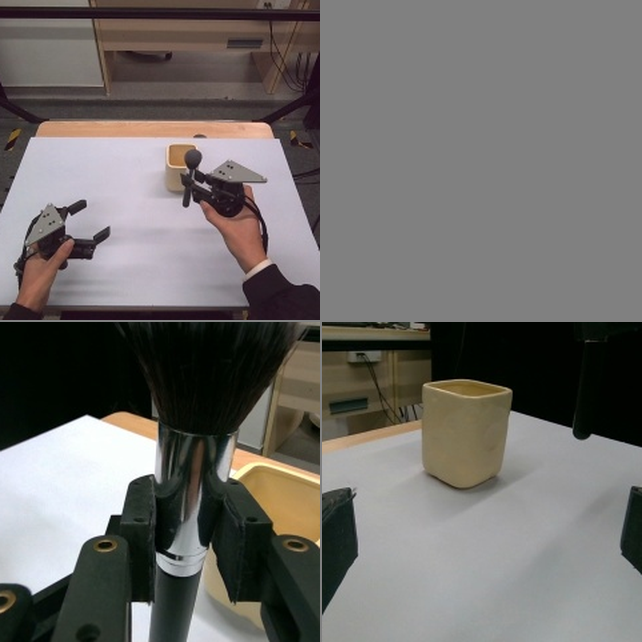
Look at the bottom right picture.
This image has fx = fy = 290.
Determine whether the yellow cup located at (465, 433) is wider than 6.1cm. yes
